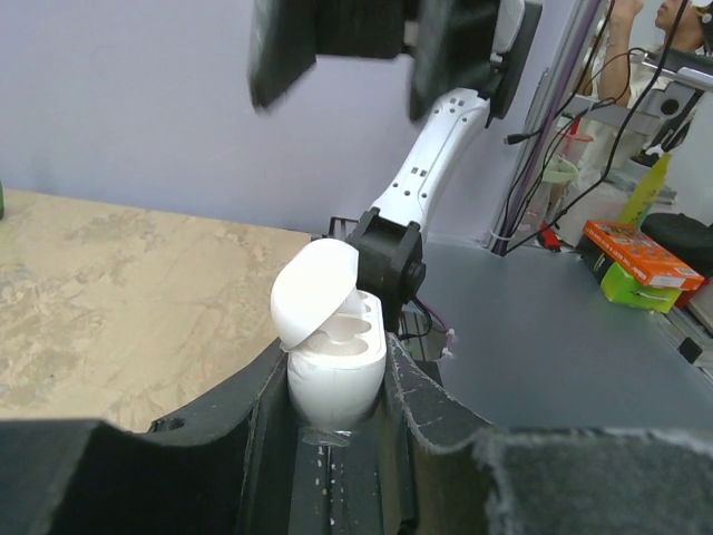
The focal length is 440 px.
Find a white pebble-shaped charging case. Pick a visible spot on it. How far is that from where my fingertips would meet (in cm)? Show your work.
Where the fingertips would meet: pixel (339, 343), depth ≈ 14.8 cm
White pebble-shaped charging case: pixel (340, 379), depth ≈ 9.6 cm
Forward = object depth - fingertip depth = 9.6 - 14.8 = -5.2 cm
Right of the fingertips ≈ 0.3 cm
Down from the fingertips ≈ 0.0 cm
Distance = √(forward² + right² + down²) = √((-5.2)² + 0.3² + 0.0²) = 5.2 cm
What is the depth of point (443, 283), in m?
0.664
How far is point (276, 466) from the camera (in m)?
0.092
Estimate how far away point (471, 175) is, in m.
0.742
